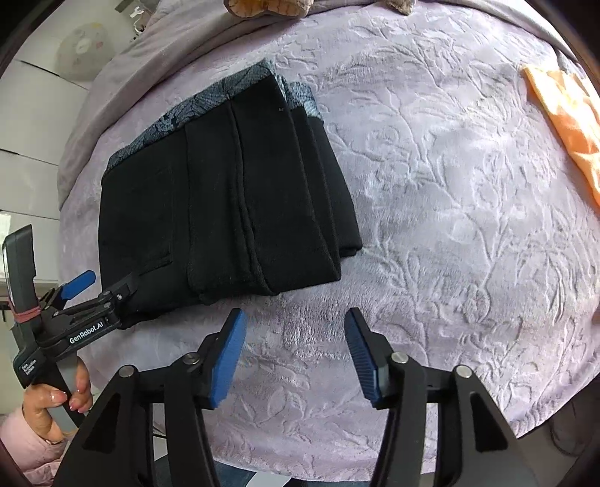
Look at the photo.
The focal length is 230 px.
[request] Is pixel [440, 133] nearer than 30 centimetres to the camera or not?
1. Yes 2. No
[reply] 1.
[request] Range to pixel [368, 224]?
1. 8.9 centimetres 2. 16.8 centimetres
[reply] 2.
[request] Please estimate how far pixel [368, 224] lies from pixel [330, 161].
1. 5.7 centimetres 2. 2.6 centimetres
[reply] 1.
